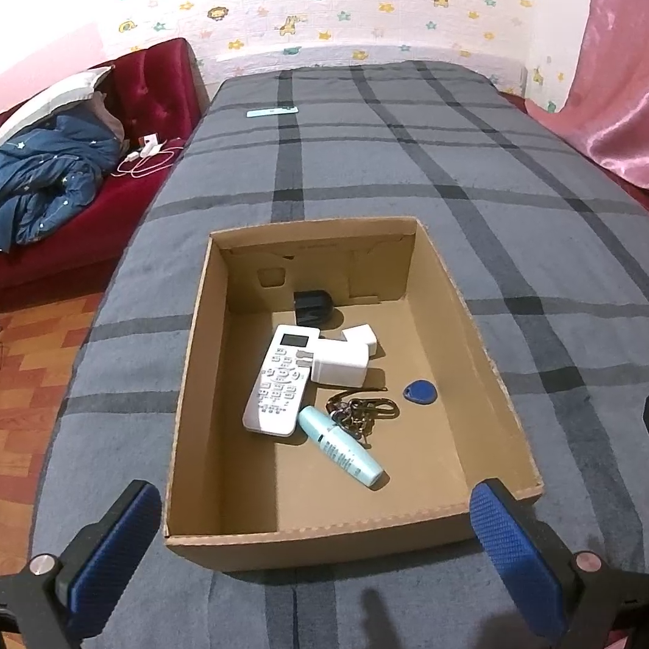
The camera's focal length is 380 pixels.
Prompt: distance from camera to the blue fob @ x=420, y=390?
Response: About 35.8 centimeters from the camera.

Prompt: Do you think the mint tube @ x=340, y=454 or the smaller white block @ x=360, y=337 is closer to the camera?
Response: The mint tube, it seems.

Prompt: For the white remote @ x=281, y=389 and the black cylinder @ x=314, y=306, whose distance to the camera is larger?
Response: The black cylinder is the more distant one.

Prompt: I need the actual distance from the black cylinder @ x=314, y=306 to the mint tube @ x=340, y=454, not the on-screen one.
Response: 16.7 centimeters or so.

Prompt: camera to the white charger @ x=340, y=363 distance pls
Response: Depth: 33.7 centimeters.

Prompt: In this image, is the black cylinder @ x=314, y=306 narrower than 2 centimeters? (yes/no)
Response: no

